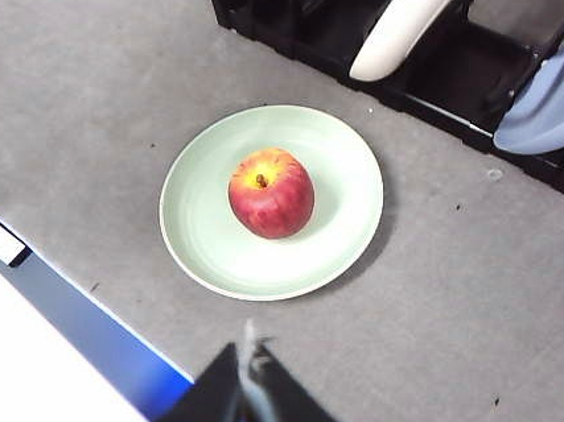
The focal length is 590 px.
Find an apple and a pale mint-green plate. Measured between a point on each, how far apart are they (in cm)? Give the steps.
Apple: pixel (270, 189), depth ≈ 47.6 cm
Pale mint-green plate: pixel (238, 264), depth ≈ 52.3 cm
Gap across the image ≈ 6.7 cm
Depth gap = 52.3 - 47.6 = 4.7 cm
Straight-line distance = √(gap across the image² + depth gap²) = √(6.7² + 4.7²) = 8.2 cm
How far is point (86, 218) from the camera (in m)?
0.58
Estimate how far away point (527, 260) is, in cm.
48.2
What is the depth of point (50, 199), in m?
0.60
